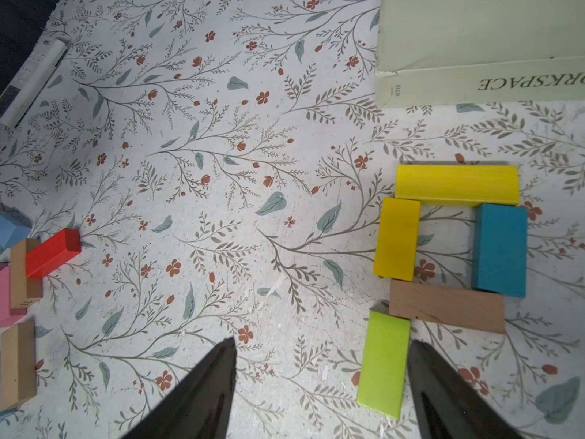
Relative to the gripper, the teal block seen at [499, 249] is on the right.
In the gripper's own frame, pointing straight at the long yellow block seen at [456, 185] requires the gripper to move up.
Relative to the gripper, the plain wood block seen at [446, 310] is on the right.
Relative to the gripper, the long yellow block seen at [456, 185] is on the right.
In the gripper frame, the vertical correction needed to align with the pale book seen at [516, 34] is 12.0 centimetres up.
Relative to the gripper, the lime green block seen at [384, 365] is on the right.
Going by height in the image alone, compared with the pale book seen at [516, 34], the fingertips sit lower.
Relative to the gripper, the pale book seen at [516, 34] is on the right.
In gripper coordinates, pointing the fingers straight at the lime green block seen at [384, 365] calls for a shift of 4.1 centimetres to the right and 8.0 centimetres down.
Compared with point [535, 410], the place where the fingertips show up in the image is higher.
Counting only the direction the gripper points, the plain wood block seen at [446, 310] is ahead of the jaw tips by 6.7 centimetres.
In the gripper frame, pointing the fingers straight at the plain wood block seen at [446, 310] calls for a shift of 8.6 centimetres to the right and 4.7 centimetres down.
